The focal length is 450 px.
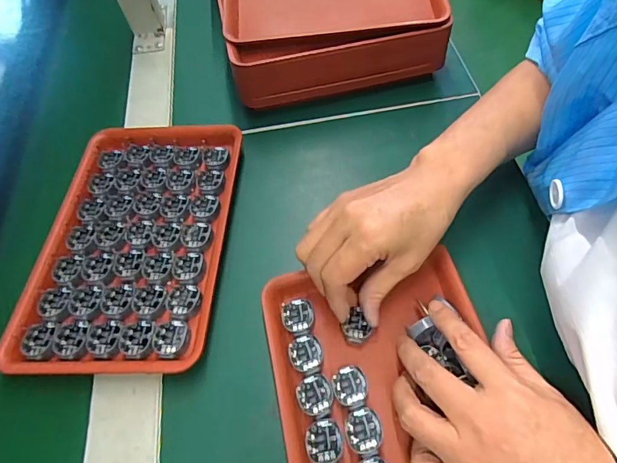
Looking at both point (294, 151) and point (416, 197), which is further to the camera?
point (294, 151)

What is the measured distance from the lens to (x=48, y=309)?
1.306 ft

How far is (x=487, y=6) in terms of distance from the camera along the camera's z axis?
1613mm

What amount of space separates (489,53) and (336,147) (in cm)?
134.4

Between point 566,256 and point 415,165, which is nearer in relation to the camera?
point 566,256

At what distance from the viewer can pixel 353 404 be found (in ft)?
1.11

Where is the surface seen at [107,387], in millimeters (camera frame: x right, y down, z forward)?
(-148, 112, 371)

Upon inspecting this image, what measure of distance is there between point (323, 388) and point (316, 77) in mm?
296

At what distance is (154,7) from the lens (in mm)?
552

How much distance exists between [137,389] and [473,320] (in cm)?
26.0

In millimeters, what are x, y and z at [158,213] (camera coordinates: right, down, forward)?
(-137, -20, 432)

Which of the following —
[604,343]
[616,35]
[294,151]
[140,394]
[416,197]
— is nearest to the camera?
[616,35]

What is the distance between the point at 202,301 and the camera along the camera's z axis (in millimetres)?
389

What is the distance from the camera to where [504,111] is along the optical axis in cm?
35.6

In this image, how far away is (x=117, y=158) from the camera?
0.47 metres

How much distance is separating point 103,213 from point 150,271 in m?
0.08

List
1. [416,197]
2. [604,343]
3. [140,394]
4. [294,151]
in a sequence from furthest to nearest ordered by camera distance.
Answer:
[294,151] → [140,394] → [416,197] → [604,343]

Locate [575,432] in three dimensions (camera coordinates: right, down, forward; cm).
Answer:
(15.8, 11.6, 27.3)

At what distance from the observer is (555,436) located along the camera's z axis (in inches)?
10.52

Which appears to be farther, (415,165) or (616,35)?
(415,165)

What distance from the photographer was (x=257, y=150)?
1.553 ft

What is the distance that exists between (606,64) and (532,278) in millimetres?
198

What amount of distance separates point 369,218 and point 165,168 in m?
0.24
